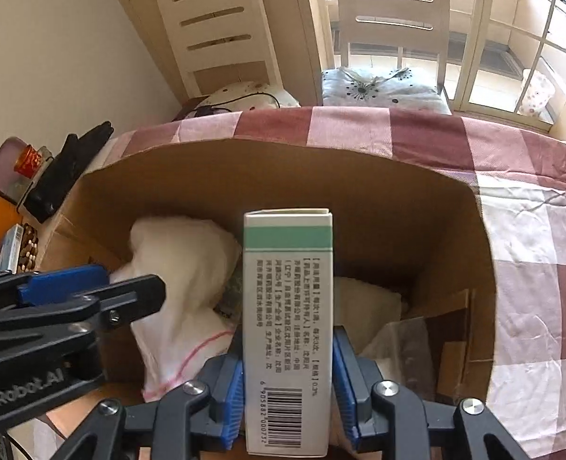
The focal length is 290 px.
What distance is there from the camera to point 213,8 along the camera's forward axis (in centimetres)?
67.4

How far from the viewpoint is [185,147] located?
5.73 inches

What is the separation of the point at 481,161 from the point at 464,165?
0.089 feet

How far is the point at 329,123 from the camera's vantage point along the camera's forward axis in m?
0.33

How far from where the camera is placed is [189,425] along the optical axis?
0.198ft

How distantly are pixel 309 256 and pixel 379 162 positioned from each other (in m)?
0.06

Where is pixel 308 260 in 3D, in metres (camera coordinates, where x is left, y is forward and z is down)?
(-0.008, 0.094, 0.010)

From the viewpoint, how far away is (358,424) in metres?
0.07

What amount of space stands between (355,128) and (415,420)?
12.55 inches

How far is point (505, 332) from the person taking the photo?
0.19 meters

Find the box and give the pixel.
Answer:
(276, 181)

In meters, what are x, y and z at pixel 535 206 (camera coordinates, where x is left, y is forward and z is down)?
(-0.276, 0.228, -0.033)

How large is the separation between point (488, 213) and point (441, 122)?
0.431ft

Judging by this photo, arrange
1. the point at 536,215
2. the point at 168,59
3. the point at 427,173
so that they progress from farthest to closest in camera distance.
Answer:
1. the point at 168,59
2. the point at 536,215
3. the point at 427,173

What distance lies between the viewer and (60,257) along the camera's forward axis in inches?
6.36

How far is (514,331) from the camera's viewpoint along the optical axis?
0.614 feet

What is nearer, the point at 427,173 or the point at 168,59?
the point at 427,173

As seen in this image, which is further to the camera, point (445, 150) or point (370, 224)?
point (445, 150)

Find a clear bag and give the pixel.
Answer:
[408,350]
